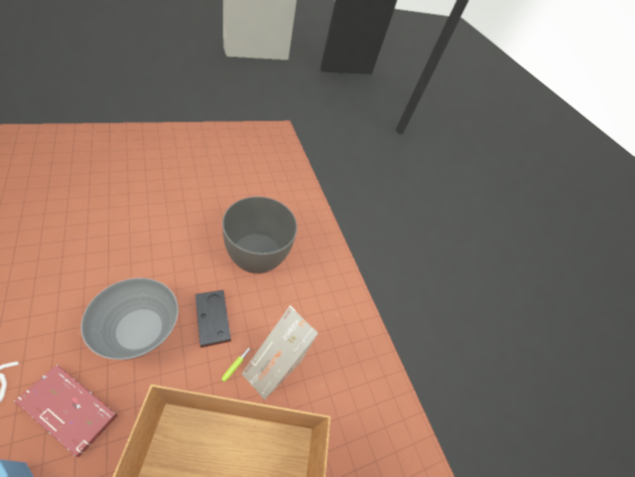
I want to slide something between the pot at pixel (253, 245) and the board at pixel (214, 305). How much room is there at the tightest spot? approx. 4.5 cm
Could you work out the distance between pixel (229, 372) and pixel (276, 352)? approx. 8.2 cm
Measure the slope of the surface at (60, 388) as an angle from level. approx. 0°
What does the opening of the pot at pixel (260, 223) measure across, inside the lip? approx. 11.6 cm
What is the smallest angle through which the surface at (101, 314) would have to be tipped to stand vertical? approx. 30°
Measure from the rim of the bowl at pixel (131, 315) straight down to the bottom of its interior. approx. 4.7 cm
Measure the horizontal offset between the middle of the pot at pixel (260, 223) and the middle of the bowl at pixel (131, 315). approx. 21.9 cm
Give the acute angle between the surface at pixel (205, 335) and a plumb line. approx. 90°
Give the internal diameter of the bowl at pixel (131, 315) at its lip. approx. 11.2 cm
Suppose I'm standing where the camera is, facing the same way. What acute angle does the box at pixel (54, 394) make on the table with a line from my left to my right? approx. 31°
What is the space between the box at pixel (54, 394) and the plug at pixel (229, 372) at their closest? approx. 12.8 cm
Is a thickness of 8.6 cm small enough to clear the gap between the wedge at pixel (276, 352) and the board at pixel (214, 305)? no
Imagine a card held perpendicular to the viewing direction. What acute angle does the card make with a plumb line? approx. 51°
